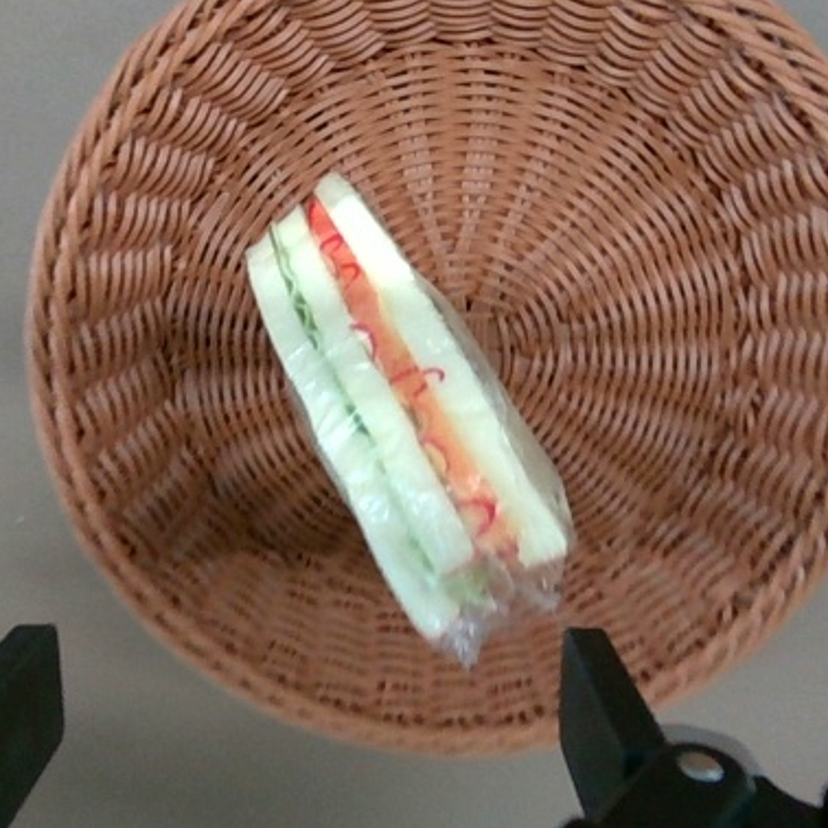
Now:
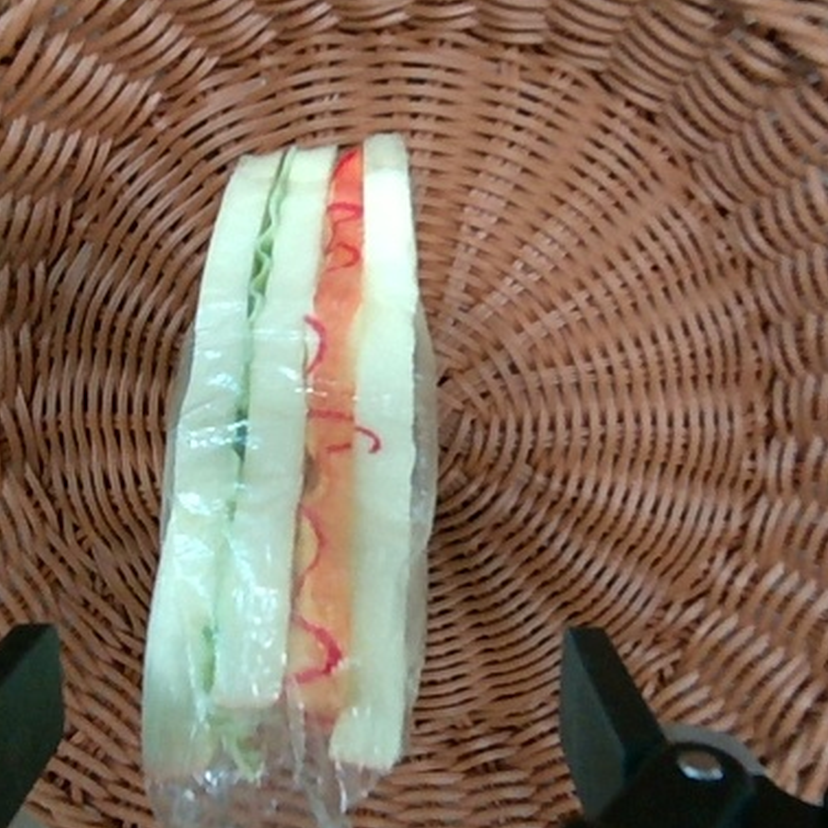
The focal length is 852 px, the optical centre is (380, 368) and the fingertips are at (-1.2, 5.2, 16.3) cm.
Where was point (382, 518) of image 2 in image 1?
[469, 413]
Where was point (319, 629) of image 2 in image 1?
[473, 499]
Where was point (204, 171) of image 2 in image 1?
[259, 200]
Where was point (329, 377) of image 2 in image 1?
[388, 353]
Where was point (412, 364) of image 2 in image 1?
[434, 311]
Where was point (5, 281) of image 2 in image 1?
[138, 319]
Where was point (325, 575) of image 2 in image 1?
[456, 467]
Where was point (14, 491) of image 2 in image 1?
[181, 473]
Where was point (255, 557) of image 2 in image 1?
[409, 482]
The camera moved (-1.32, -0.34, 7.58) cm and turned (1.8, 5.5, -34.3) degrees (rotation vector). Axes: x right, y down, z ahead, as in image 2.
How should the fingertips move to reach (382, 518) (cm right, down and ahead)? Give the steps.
In image 1: (469, 413)
Lens distortion: small
Without the rotation = (469, 413) rotated by (-1.8, -5.5, 34.3) degrees = (343, 457)
Parallax in y = 457 - 518 = -61 px
Pixels from centre = 457 - 368 = 89 px
Depth = (focal length * move down - pixels from centre * move ahead) / parallax = (852 * (-0.34) - 89 * 7.58) / (-61) = (-289.68 - 674.62) / (-61) = -964.3 / (-61) = 15.8 cm
Right of the camera = (x - centre x) * depth / focal length = (382 - 380) * 15.8 / 852 = 0.0 cm
Down from the camera = (y - centre y) * depth / focal length = (518 - 368) * 15.8 / 852 = 2.8 cm
From the fingertips = (right, down, depth) - fingertips = (0.0, 2.8, 15.8) - (-1.2, 5.2, 16.3) = (1.2, -2.4, -0.5) cm
Would closing now pinch that exact spot? no
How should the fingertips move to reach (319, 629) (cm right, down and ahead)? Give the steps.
In image 1: (473, 499)
Lens distortion: small
Without the rotation = (473, 499) rotated by (-1.8, -5.5, 34.3) degrees = (298, 531)
Parallax in y = 531 - 629 = -98 px
Pixels from centre = 531 - 368 = 163 px
Depth = (focal length * move down - pixels from centre * move ahead) / parallax = (852 * (-0.34) - 163 * 7.58) / (-98) = (-289.68 - 1235.54) / (-98) = -1525.22 / (-98) = 15.6 cm
Right of the camera = (x - centre x) * depth / focal length = (319 - 380) * 15.6 / 852 = -1.1 cm
Down from the camera = (y - centre y) * depth / focal length = (629 - 368) * 15.6 / 852 = 4.8 cm
From the fingertips = (right, down, depth) - fingertips = (-1.1, 4.8, 15.6) - (-1.2, 5.2, 16.3) = (0.1, -0.4, -0.7) cm
Would closing now pinch that exact spot? yes
